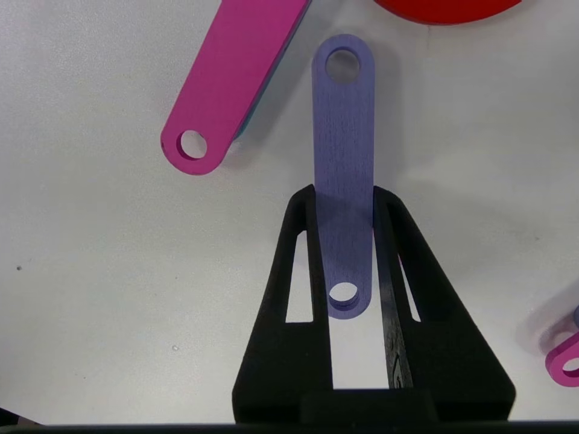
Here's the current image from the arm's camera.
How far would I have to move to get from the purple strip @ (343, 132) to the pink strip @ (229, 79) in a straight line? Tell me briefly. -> The purple strip @ (343, 132) and the pink strip @ (229, 79) are 3.7 cm apart.
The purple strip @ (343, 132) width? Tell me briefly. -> The purple strip @ (343, 132) is approximately 1.7 cm in width.
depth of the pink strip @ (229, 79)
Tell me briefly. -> The pink strip @ (229, 79) is at a depth of 11.3 cm.
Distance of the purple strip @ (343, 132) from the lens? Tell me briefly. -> Measured from the camera, the purple strip @ (343, 132) is 11.1 cm away.
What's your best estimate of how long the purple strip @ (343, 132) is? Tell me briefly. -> Taking its longest dimension, the purple strip @ (343, 132) measures about 8.8 cm.
